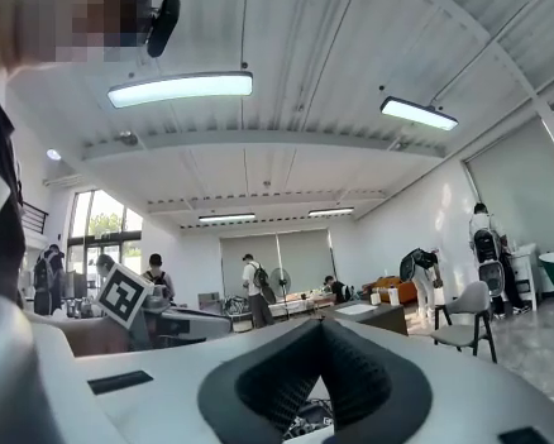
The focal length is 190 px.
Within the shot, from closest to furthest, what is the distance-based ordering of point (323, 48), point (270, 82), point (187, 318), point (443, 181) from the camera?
point (187, 318), point (323, 48), point (270, 82), point (443, 181)

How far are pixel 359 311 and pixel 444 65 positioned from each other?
2.747m

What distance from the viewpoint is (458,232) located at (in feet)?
8.366

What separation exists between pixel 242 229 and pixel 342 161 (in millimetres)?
3096

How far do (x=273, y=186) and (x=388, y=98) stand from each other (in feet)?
8.892

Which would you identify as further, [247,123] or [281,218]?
[281,218]

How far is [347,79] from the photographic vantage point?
5.283 ft

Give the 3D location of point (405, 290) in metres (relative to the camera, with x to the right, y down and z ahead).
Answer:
(2.805, 1.564, 3.478)

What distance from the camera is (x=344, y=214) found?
15.615 ft

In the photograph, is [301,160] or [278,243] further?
[278,243]

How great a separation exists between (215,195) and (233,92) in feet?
9.040

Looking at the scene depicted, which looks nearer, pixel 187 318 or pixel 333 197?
pixel 187 318

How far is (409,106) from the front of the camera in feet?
4.913

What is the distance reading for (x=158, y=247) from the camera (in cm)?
480.9

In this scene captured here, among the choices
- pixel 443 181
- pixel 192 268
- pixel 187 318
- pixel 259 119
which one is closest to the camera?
pixel 187 318

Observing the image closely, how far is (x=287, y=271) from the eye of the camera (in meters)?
4.654

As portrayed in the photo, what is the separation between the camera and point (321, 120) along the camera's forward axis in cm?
223.0

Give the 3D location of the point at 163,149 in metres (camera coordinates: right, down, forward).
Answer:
(-1.400, -0.856, 2.177)

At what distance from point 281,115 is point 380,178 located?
9.326ft

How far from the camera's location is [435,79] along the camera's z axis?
1378 mm

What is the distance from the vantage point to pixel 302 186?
157.33 inches

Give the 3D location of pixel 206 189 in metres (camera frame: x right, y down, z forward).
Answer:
(-1.374, -0.631, 3.716)

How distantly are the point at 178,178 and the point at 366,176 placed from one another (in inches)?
142.33
